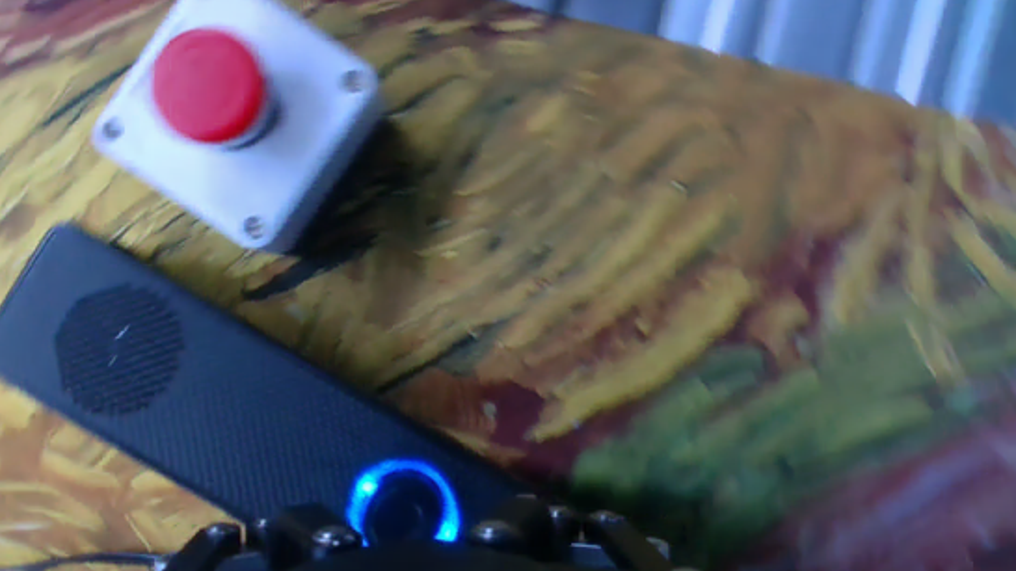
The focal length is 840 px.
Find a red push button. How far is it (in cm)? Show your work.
Location: (209, 82)
Edges: (209, 30), (209, 142)
Size in the image = 142 - 30 = 112 px
Actual size ~ 3.2 cm
Depth = focal length * actual size / size in the image = 840 * 3.2 / 112 = 24.0 cm
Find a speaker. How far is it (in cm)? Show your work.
Location: (121, 352)
Edges: (205, 499), (290, 352)
Size in the image = sqrt((290 - 205)**2 + (499 - 352)**2) = 170 px
Actual size ~ 5.6 cm
Depth = focal length * actual size / size in the image = 840 * 5.6 / 170 = 27.7 cm
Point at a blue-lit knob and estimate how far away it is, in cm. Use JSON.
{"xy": [415, 484], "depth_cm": 27.8}
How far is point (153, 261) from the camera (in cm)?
34.3
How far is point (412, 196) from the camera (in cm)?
33.7
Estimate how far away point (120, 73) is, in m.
0.345
